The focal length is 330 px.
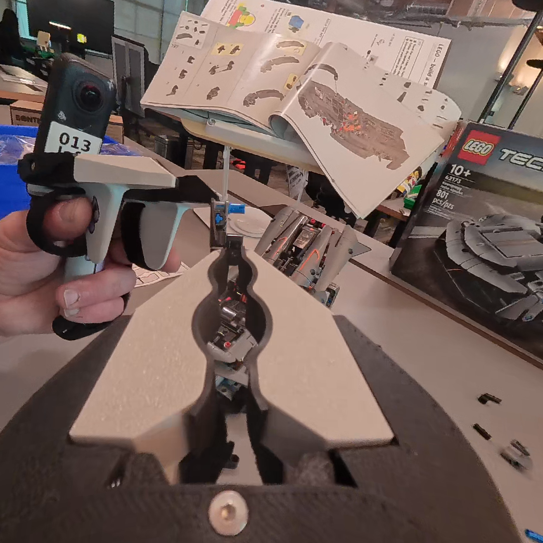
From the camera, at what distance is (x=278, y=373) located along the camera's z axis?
7.7cm

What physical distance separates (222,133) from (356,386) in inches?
21.35

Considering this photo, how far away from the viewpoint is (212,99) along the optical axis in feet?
1.773

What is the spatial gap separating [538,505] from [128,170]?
41.6cm

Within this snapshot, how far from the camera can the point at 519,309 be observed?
0.534 metres

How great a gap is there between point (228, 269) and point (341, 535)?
0.308 feet

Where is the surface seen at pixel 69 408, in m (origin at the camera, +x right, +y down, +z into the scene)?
(-0.042, 0.028, 0.063)

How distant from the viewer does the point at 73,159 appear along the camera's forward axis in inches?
6.77

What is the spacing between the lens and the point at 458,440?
0.221 feet

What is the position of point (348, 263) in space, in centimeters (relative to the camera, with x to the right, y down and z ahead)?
(14.0, -1.4, 64.9)

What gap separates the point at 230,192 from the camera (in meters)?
0.851

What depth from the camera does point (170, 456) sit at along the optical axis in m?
0.067

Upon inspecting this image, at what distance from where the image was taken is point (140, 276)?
43.0cm

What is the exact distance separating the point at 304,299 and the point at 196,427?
0.163 ft

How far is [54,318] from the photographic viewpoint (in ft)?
0.750

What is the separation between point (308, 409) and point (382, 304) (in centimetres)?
50.3

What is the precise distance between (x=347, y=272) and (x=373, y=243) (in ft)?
0.648

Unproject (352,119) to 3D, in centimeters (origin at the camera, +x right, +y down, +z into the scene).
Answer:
(12.1, -23.5, 54.4)
